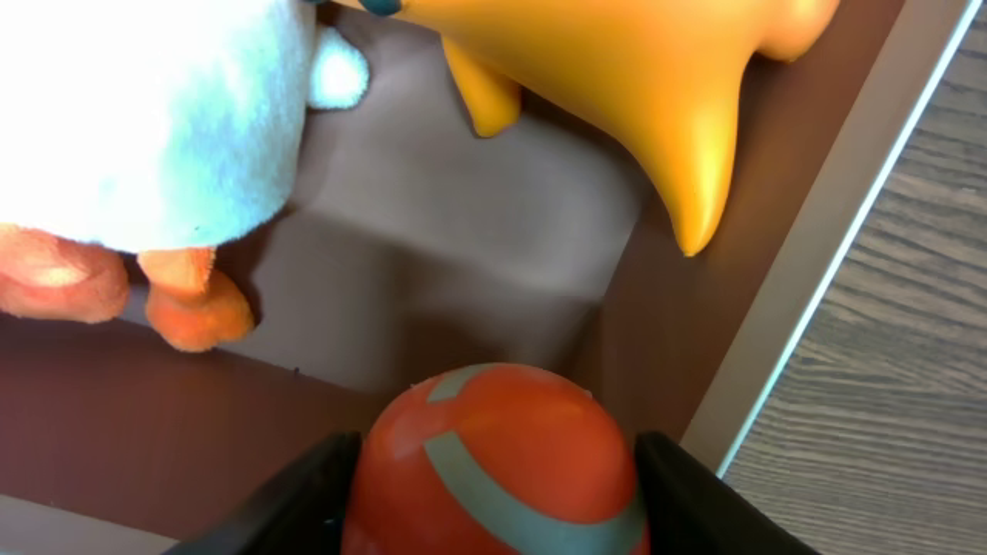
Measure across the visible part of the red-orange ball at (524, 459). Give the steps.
True size: about 4.5 cm
Endpoints: (360, 459), (633, 459)
Size in pixels = 633 - 360 = 273 px
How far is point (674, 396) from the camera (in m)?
0.114
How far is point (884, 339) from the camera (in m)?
0.189
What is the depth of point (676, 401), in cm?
11.3
